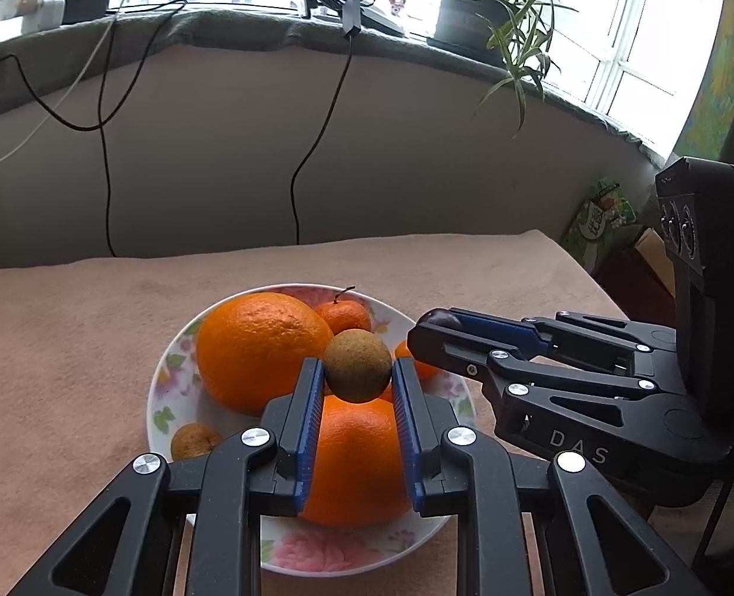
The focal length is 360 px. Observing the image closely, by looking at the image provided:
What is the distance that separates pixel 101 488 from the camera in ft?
0.444

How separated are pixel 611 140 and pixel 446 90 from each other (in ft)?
1.654

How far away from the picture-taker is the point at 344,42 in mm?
324

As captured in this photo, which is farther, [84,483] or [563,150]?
[563,150]

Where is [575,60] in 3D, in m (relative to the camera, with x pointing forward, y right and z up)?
(1.311, 1.080, 1.179)

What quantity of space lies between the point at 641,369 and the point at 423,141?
423 mm

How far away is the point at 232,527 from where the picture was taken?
0.175ft

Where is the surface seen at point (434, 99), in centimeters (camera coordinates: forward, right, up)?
(41.7, 9.1, 25.8)

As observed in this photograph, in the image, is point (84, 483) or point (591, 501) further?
point (84, 483)

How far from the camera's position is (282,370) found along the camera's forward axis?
0.501ft

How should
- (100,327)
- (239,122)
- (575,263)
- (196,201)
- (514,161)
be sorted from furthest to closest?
(514,161) > (575,263) > (196,201) > (239,122) > (100,327)

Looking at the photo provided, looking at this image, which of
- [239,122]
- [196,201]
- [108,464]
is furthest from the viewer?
[196,201]

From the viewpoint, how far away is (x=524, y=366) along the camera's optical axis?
124 millimetres

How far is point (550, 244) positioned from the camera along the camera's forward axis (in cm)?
45.5

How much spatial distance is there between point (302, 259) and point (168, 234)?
20.6 centimetres

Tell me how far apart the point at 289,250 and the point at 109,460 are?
0.229 m

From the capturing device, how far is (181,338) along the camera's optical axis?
0.187 metres

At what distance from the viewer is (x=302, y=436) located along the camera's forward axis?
83 mm

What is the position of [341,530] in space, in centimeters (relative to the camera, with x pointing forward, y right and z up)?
(14.6, -1.1, -11.0)

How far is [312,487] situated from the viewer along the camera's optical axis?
129mm

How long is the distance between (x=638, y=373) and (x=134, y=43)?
0.447 metres

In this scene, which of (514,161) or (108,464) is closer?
(108,464)

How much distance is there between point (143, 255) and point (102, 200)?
0.305 ft
